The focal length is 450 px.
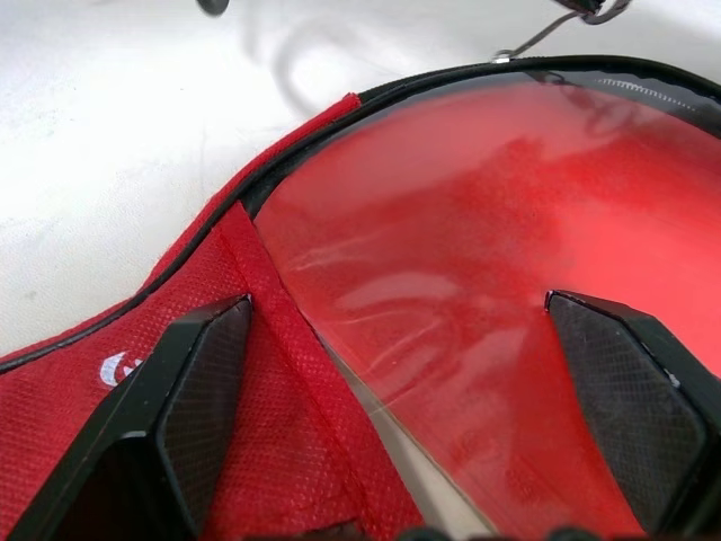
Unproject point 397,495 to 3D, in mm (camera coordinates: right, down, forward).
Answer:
(7, 39, 77)

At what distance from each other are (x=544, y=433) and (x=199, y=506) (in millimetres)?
66

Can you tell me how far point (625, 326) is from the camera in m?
0.075

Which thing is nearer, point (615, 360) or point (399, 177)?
point (615, 360)

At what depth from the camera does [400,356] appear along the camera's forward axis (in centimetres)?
9.9

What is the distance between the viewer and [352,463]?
80mm

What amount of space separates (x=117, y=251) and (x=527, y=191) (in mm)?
113

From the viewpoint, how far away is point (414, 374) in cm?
9.7

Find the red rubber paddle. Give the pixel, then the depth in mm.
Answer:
(484, 258), 113 mm

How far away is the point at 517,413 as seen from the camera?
0.092 metres

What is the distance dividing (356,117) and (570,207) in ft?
0.212

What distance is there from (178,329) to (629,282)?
10.4cm

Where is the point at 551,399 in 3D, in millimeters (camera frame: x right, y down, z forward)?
(41, 27, 93)

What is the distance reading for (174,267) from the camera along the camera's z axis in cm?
11.5

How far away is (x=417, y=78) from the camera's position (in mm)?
136

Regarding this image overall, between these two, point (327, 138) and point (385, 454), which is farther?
point (327, 138)

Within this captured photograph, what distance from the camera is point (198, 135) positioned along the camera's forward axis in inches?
5.64
